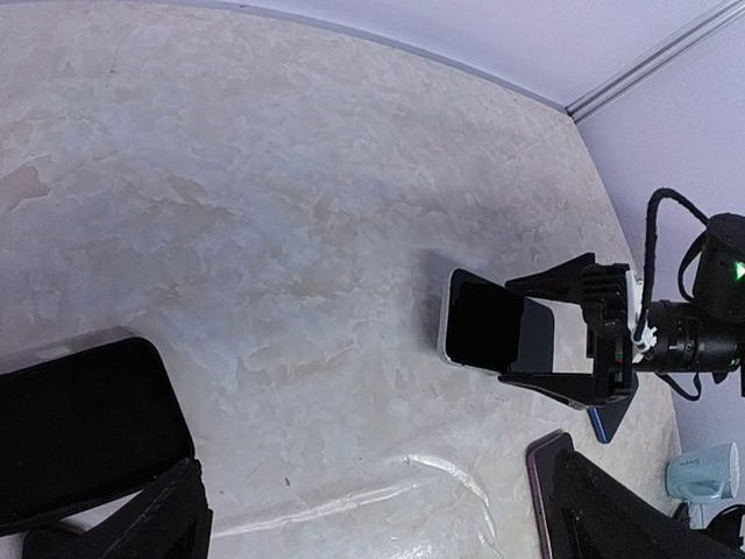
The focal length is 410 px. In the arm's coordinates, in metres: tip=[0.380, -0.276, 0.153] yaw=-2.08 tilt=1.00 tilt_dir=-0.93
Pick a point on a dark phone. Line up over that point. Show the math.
Dark phone: pixel (94, 425)
Where the gripper would land: (240, 463)
Offset right in the image ≈ -0.082 m
Offset up in the image ≈ 0.011 m
Image right, in the arm's axes = (cos(yaw), sin(yaw)) = (cos(-2.08), sin(-2.08)) = (-0.487, -0.873)
Image up, in the arm's axes = (-sin(yaw), cos(yaw)) = (0.873, -0.487)
Move = offset right × image right + offset up × image up = -0.082 × (-0.487, -0.873) + 0.011 × (0.873, -0.487) = (0.050, 0.066) m
Goal = tip + move = (0.380, -0.276) + (0.050, 0.066) = (0.430, -0.210) m
Distance to move = √(0.050² + 0.066²) = 0.083 m
Lined up before the move (within 0.02 m)? 0.083 ≥ 0.02, so no
